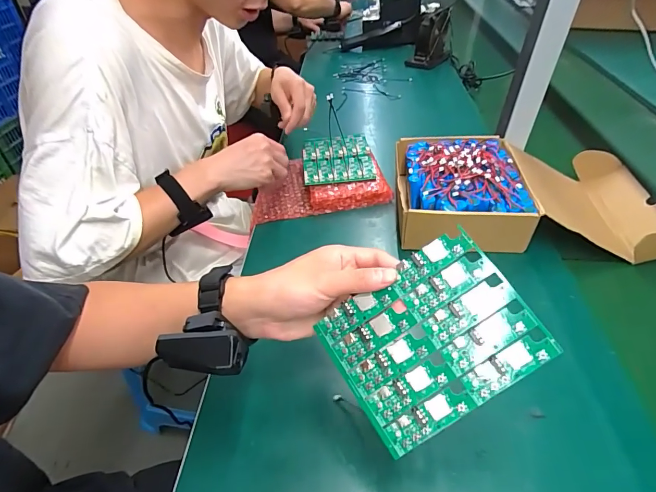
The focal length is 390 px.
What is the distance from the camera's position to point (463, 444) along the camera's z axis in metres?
0.369

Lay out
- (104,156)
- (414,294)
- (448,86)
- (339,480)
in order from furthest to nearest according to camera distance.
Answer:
(448,86) → (104,156) → (339,480) → (414,294)

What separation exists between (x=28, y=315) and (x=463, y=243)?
365 millimetres

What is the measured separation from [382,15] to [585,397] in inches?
46.50

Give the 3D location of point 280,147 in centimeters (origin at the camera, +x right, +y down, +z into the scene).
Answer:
(-7.4, -15.1, 59.7)

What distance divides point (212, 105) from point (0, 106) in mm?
1372

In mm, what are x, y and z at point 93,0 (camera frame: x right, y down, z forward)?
(-271, -283, 447)

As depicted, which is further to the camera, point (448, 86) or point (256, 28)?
point (256, 28)

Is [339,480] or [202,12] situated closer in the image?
[339,480]

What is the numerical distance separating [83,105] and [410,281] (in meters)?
0.406

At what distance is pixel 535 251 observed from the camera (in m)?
0.540

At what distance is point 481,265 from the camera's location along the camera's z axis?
1.016 feet

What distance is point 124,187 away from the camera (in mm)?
515

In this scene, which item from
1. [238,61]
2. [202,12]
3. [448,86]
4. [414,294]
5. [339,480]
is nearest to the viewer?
[414,294]

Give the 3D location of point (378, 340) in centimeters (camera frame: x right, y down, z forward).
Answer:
(4.1, 7.6, 31.8)

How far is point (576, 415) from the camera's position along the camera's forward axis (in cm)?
38.6

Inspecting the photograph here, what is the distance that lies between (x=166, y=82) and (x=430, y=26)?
0.794m

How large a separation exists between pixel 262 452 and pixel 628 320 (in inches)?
17.44

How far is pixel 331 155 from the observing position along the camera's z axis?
694 millimetres

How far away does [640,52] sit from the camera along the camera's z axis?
105.0cm

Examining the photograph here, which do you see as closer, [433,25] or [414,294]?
[414,294]

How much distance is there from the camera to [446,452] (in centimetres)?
36.5

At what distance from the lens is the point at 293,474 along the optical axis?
1.186 feet
